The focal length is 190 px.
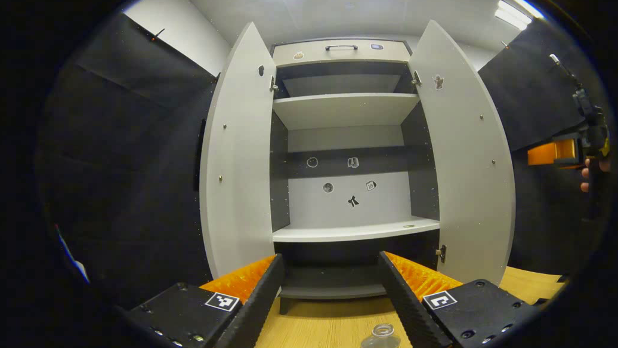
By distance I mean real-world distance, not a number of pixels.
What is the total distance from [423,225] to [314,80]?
671 mm

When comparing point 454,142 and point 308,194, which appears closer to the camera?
point 454,142

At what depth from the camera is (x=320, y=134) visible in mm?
750

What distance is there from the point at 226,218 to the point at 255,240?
0.375 feet

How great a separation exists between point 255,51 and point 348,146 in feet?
1.701

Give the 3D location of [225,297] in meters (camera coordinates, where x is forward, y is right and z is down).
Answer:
(0.072, -0.046, 0.071)

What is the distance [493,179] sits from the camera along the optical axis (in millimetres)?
213

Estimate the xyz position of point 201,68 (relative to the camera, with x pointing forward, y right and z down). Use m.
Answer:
(0.976, -0.773, -0.814)

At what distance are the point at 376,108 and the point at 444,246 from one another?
531mm

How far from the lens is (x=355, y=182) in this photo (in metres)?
0.710

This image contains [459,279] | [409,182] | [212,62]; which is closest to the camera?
[459,279]

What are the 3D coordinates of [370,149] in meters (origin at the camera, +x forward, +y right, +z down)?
(0.718, 0.240, -0.110)

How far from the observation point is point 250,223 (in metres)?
0.337

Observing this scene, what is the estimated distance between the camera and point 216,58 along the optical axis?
1.641 m

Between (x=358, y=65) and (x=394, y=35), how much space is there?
1910 mm

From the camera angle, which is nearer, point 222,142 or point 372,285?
point 222,142

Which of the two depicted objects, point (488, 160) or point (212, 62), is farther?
point (212, 62)

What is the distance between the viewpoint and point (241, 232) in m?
0.293

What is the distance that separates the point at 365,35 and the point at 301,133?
6.555 ft

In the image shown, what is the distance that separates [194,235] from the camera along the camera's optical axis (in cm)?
81.0

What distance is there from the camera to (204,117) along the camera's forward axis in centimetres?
104.3

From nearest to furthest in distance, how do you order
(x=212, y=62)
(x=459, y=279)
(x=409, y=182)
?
(x=459, y=279)
(x=409, y=182)
(x=212, y=62)

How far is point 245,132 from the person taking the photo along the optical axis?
0.353 metres
